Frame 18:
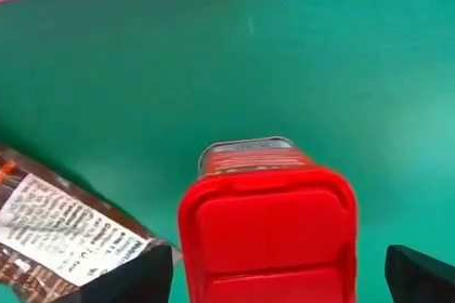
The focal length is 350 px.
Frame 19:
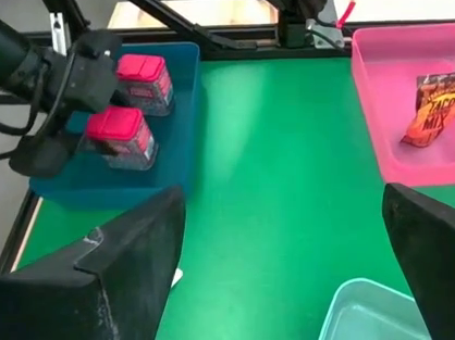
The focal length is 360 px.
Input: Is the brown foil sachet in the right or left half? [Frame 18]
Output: left
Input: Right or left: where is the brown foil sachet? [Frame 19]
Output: right
